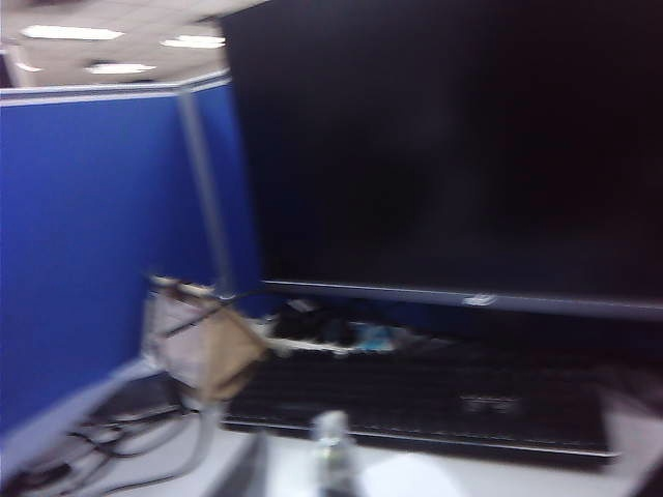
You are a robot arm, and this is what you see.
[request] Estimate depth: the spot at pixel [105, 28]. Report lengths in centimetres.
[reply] 368.5
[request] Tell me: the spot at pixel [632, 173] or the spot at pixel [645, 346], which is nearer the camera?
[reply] spot at pixel [632, 173]
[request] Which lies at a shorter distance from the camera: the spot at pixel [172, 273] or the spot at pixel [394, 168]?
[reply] spot at pixel [394, 168]
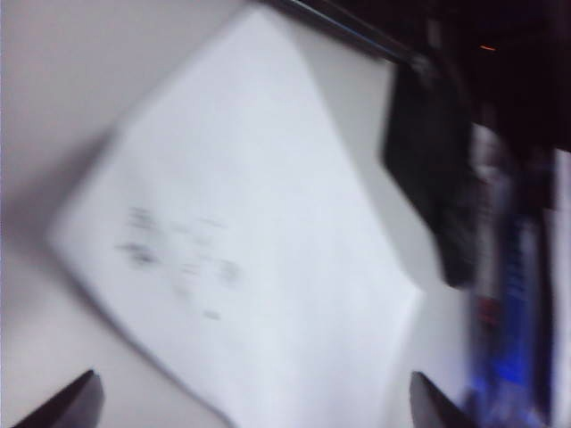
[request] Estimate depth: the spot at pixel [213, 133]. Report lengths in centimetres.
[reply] 20.6
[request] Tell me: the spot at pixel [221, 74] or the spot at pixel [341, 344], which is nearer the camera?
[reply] spot at pixel [221, 74]
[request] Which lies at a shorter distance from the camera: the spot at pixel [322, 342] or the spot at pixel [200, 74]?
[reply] spot at pixel [200, 74]
